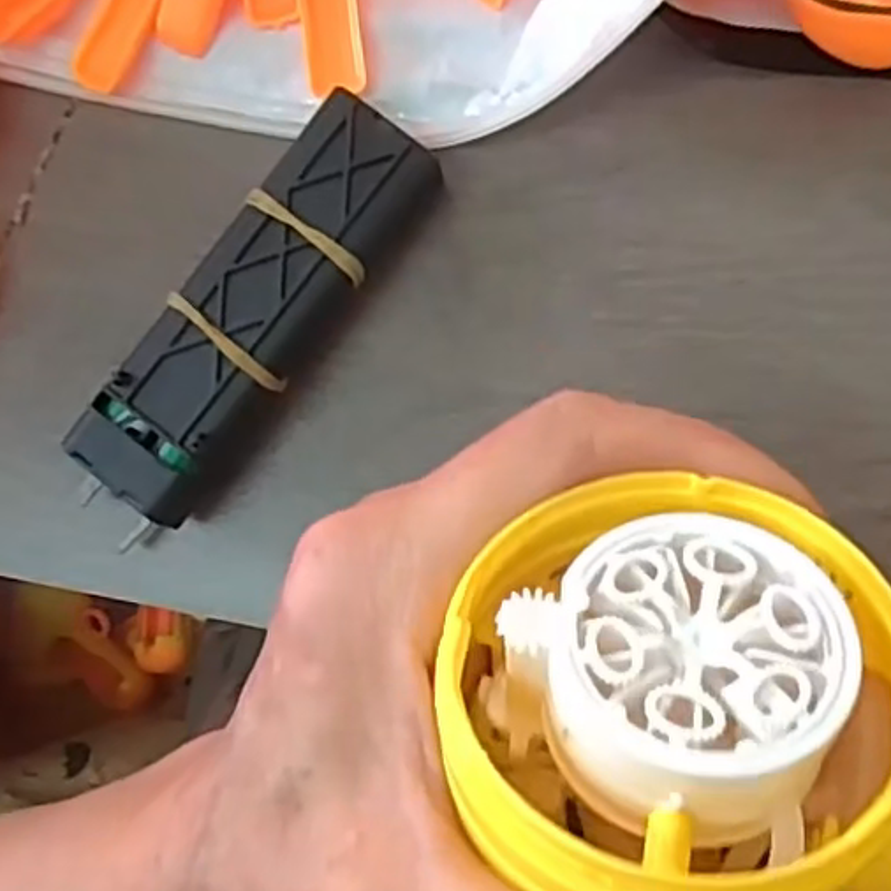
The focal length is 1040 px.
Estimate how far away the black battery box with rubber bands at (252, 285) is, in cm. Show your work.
Opposite edges: (396, 126), (113, 497)
True span ≈ 11.4 cm
Span in the image = √((396 - 113)² + (497 - 126)²) = 467 px
Distance from the camera = focal length × true span / span in the image = 1040 × 11.4 / 467 = 25.4 cm
